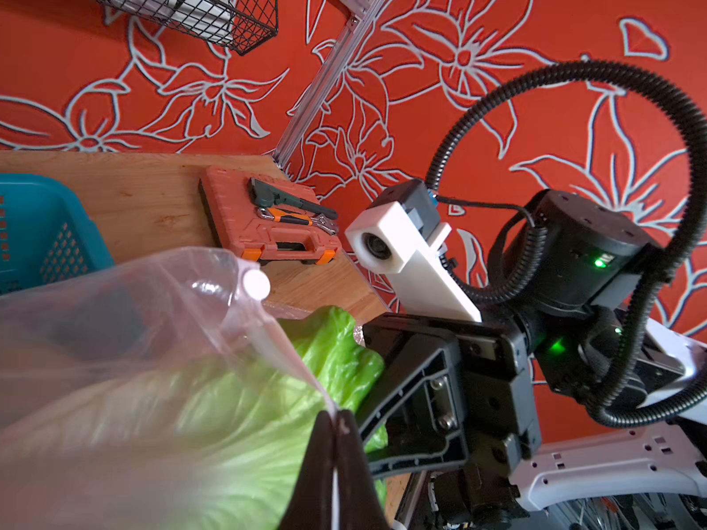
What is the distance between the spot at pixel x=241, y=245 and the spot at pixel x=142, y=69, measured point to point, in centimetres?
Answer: Looks like 29.8 cm.
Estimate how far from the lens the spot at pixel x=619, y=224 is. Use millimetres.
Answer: Close to 184 mm.
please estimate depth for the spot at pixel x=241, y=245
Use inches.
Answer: It's about 18.8 in away.
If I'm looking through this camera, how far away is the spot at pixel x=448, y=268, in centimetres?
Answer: Roughly 17.9 cm from the viewpoint.
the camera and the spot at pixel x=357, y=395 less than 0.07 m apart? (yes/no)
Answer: No
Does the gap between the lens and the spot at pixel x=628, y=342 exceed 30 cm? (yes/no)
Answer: No
